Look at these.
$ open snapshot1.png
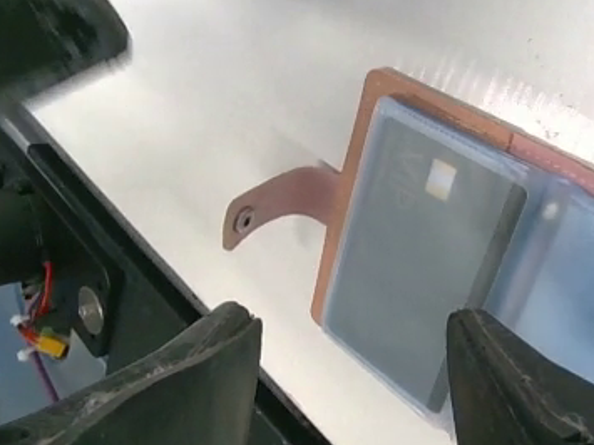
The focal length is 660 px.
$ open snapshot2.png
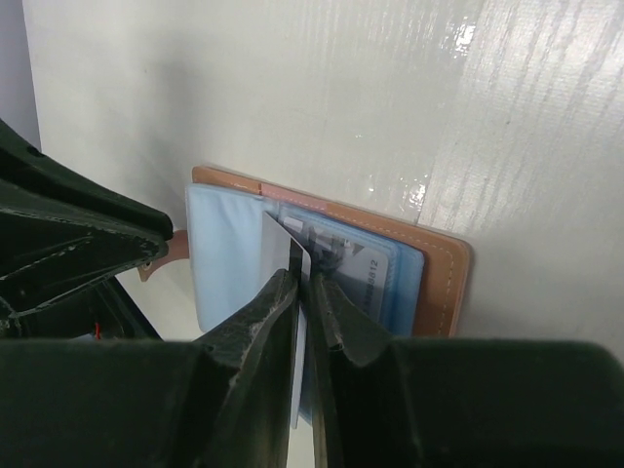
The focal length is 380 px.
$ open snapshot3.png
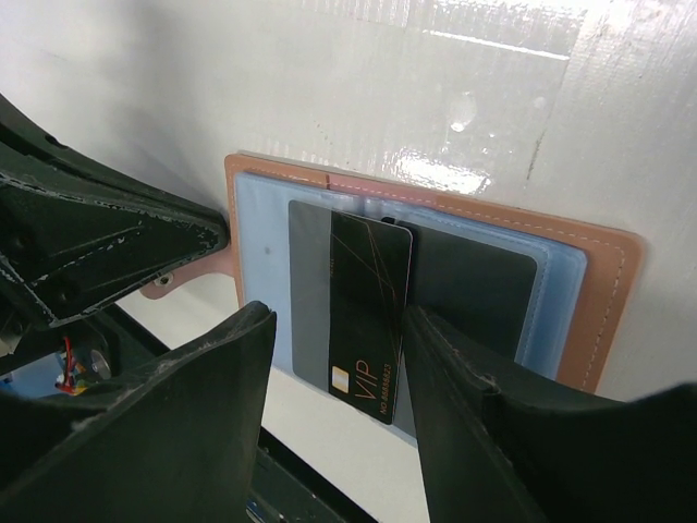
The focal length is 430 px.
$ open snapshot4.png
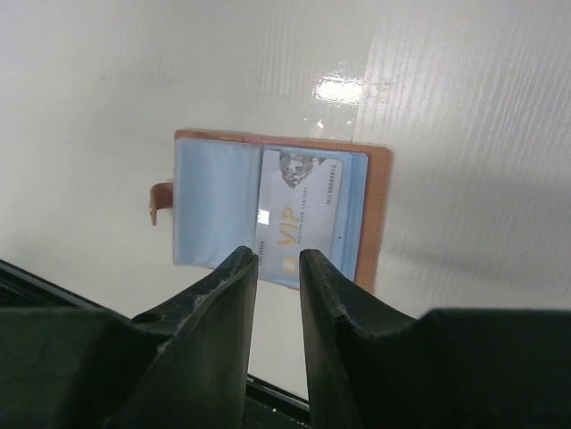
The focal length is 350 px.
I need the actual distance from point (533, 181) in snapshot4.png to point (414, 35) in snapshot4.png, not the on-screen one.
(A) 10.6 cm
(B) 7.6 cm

A

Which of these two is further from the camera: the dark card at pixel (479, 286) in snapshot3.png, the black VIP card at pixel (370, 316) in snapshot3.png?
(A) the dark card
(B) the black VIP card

B

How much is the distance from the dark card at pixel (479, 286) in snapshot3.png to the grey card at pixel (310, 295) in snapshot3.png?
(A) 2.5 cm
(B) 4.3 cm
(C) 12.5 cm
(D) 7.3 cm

D

